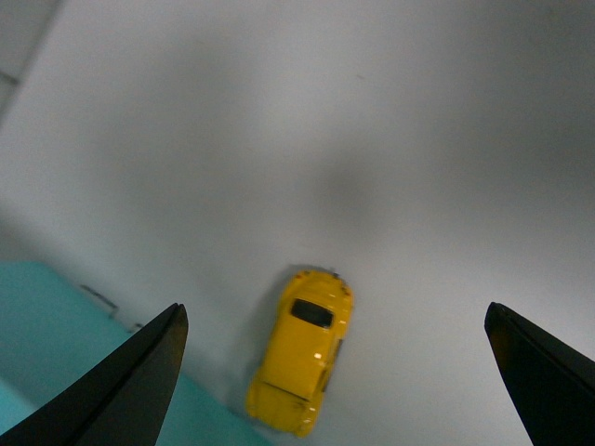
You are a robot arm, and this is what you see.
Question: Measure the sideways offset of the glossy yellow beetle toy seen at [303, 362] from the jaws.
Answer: 0.5 cm to the left

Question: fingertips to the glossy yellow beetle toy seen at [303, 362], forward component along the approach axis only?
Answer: roughly 6.4 cm

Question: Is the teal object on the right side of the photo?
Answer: No, the teal object is on the left side of the photo, toward the bottom.

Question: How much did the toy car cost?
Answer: The photo can't show what the toy car cost.

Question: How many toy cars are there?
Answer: One toy car.

